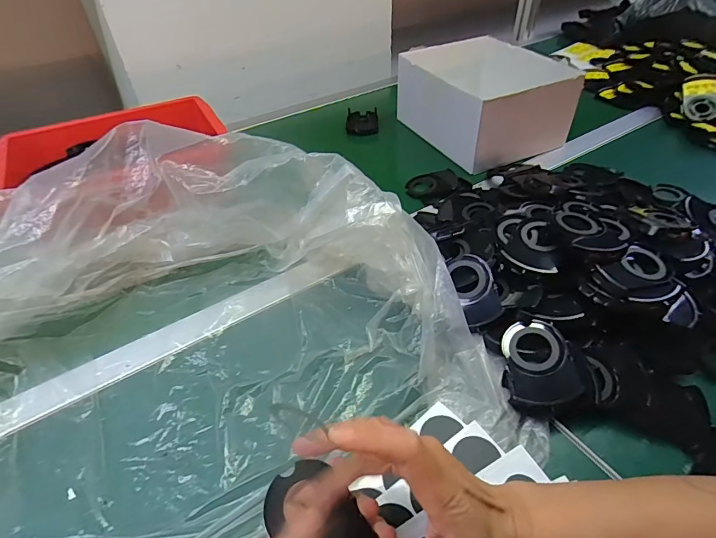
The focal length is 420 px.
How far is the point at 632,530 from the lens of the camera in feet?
0.853

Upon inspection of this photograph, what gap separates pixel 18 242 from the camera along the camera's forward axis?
1.227 feet

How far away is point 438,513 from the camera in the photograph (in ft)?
0.746

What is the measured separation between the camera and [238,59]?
3.537 feet

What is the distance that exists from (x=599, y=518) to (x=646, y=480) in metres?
0.050

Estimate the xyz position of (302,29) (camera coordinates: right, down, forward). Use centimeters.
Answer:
(-14.7, -63.3, 111.3)

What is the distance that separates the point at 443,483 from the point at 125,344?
358 mm

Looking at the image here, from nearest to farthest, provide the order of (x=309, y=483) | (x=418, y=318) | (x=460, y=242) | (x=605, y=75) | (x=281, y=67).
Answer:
(x=309, y=483) < (x=418, y=318) < (x=460, y=242) < (x=605, y=75) < (x=281, y=67)

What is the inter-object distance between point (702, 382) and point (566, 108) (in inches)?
17.25

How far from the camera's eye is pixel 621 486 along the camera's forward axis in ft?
0.931

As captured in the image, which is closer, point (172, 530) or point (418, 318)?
point (172, 530)

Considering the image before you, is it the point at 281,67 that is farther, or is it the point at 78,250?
the point at 281,67

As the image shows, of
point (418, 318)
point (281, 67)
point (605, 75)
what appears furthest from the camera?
point (281, 67)

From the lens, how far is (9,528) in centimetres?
31.0

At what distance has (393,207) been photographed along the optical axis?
1.386 feet

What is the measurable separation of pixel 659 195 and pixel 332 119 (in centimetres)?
53.2

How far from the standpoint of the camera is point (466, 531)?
0.756 feet

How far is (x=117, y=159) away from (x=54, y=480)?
12.07 inches

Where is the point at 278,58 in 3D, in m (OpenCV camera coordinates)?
(-0.212, -0.563, 1.127)

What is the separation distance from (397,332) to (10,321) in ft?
1.238

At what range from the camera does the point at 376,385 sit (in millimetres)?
392

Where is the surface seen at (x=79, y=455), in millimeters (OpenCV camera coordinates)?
(-233, 156, 352)

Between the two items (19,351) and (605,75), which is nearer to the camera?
(19,351)
